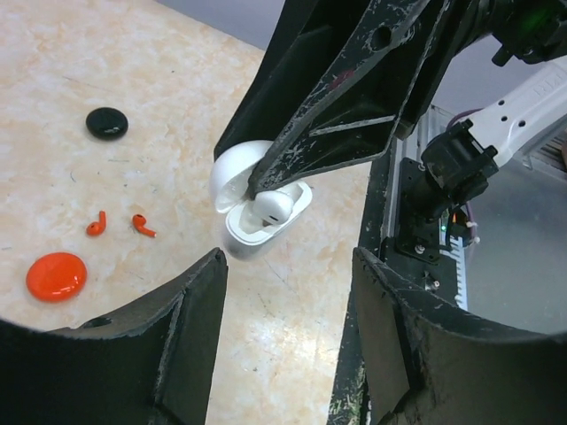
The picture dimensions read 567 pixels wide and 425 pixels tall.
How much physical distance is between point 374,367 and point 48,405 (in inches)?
3.58

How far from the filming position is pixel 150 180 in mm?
432

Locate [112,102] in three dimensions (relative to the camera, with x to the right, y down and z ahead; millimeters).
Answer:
(-247, -155, 481)

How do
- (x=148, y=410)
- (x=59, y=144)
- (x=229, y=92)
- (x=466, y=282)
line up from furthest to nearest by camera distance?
(x=229, y=92)
(x=466, y=282)
(x=59, y=144)
(x=148, y=410)

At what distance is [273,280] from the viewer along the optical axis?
410 mm

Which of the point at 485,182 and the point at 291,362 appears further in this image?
the point at 485,182

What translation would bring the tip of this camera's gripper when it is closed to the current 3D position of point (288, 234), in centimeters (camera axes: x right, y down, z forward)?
(0.0, 0.8, 30.3)

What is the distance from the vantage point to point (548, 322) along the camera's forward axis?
49.7 cm

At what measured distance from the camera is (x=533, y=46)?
218mm

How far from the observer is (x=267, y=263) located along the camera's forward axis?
0.419 m

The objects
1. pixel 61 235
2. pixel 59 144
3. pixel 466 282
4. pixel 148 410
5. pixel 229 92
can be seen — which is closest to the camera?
pixel 148 410

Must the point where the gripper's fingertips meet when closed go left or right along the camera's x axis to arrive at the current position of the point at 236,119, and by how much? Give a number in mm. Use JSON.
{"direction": "left", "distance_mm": 24}

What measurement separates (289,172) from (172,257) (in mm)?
275

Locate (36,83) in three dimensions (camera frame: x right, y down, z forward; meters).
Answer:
(-0.337, -0.173, 0.459)

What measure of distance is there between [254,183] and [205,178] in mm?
332

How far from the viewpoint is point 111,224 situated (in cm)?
38.5

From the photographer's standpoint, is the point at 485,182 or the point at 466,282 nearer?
the point at 485,182

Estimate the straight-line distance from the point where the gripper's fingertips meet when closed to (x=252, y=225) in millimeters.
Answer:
22

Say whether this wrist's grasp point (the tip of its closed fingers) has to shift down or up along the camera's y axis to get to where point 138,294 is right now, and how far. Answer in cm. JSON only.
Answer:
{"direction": "down", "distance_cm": 6.5}

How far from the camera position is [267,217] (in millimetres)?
143

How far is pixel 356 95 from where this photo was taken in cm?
15.8

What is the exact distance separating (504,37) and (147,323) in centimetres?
27.2

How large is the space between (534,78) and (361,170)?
9.90 inches

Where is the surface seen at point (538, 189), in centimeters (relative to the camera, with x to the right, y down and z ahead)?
(50.0, -4.6, 68.5)

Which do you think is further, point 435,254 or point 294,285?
point 435,254

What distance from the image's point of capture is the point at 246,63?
0.627m
